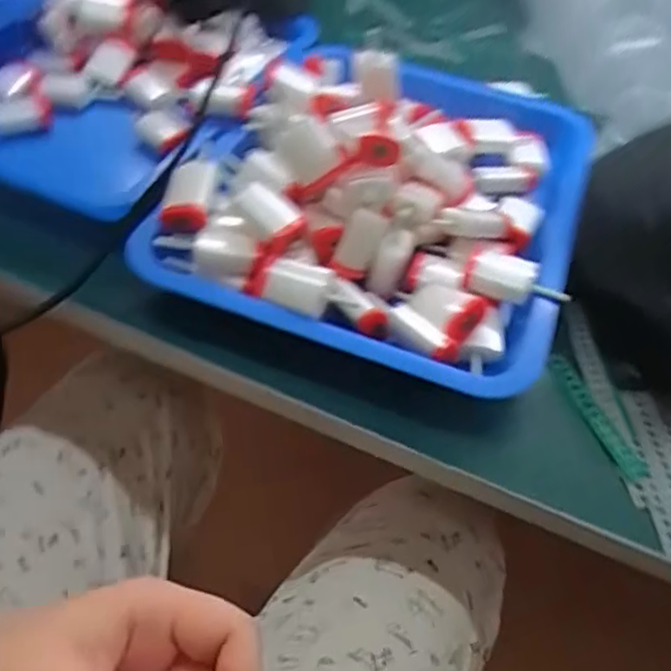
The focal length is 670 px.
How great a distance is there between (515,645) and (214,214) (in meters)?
0.812

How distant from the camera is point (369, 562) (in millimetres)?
441

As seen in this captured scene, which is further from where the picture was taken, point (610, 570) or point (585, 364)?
point (610, 570)

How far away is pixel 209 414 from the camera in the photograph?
61.0cm

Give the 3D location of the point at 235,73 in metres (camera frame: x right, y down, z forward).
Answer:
(-0.093, -0.242, 0.617)

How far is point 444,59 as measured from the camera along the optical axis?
2.395 feet

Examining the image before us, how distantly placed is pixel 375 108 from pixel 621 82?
277mm

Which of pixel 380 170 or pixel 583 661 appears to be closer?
pixel 380 170

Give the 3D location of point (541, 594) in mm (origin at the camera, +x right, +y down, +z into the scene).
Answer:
(290, 364, 939)

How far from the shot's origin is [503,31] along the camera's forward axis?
0.775 m

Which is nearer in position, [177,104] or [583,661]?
[177,104]

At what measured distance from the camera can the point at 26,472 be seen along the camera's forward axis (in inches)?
19.32

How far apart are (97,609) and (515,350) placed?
0.898 ft

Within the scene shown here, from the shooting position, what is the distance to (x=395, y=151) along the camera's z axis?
0.432 meters

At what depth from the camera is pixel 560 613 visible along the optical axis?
36.84 inches

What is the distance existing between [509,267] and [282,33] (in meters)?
0.375

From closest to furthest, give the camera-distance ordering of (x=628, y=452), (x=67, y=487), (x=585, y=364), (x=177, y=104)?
(x=628, y=452), (x=585, y=364), (x=67, y=487), (x=177, y=104)

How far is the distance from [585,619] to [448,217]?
2.350 feet

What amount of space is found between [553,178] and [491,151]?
0.055 m

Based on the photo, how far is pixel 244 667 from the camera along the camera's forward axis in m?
0.218

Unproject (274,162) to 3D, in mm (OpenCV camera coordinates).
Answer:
(-45, -127, 489)

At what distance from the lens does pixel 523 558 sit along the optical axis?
0.936 metres

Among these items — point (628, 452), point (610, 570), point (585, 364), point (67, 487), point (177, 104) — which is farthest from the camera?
point (610, 570)
